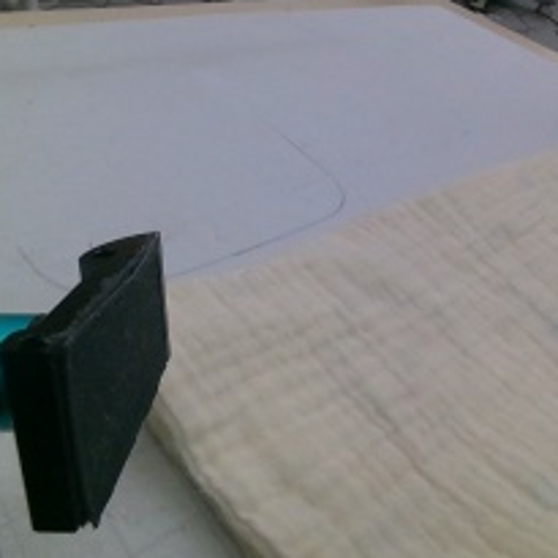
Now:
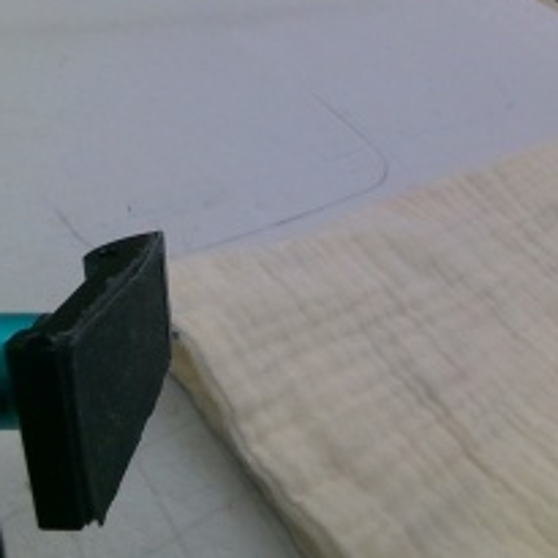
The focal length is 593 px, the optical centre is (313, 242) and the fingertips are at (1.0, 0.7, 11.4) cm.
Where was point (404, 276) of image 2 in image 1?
[355, 299]
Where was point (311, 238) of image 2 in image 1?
[264, 266]
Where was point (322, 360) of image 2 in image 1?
[273, 382]
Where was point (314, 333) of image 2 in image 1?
[265, 356]
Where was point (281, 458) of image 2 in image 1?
[231, 478]
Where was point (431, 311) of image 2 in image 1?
[381, 332]
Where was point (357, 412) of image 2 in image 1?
[308, 431]
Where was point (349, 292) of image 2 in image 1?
[301, 316]
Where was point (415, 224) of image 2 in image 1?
[366, 249]
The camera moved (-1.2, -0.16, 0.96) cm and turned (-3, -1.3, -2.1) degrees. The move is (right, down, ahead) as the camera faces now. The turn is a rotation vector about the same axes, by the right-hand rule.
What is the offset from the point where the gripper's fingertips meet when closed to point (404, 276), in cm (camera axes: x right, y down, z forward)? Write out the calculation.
Same point in image 1: (355, 299)
Lens distortion: small
Without the rotation = (355, 299) rotated by (3, 1.3, 2.1) degrees = (367, 270)
Disparity in x = 367 - 404 = -37 px
Pixels from centre = 367 - 313 = 54 px
Depth = (focal length × move right - pixels from centre × move ahead) / disparity = (593 × (-1.2) - 54 × 0.96) / (-37) = (-711.6 - 51.84) / (-37) = -763.44 / (-37) = 20.6 cm
Right of the camera = (x - centre x) × depth / focal length = (404 - 313) × 20.6 / 593 = 3.2 cm
Down from the camera = (y - centre y) × depth / focal length = (276 - 242) × 20.6 / 593 = 1.2 cm
Offset = (right, down, depth) - fingertips = (3.2, 1.2, 20.6) - (1.0, 0.7, 11.4) = (2.2, 0.5, 9.2) cm
Between the fingers? no
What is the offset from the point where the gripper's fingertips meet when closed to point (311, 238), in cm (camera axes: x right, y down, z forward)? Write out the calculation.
Same point in image 1: (264, 266)
Lens distortion: small
Without the rotation = (264, 266) rotated by (3, 1.3, 2.1) degrees = (277, 233)
Disparity in x = 277 - 311 = -34 px
Pixels from centre = 277 - 313 = -36 px
Depth = (focal length × move right - pixels from centre × move ahead) / disparity = (593 × (-1.2) - (-36) × 0.96) / (-34) = (-711.6 - (-34.56)) / (-34) = -677.04 / (-34) = 19.9 cm
Right of the camera = (x - centre x) × depth / focal length = (311 - 313) × 19.9 / 593 = -0.1 cm
Down from the camera = (y - centre y) × depth / focal length = (238 - 242) × 19.9 / 593 = -0.1 cm
Offset = (right, down, depth) - fingertips = (-0.1, -0.1, 19.9) - (1.0, 0.7, 11.4) = (-1.1, -0.8, 8.5) cm
Between the fingers? no
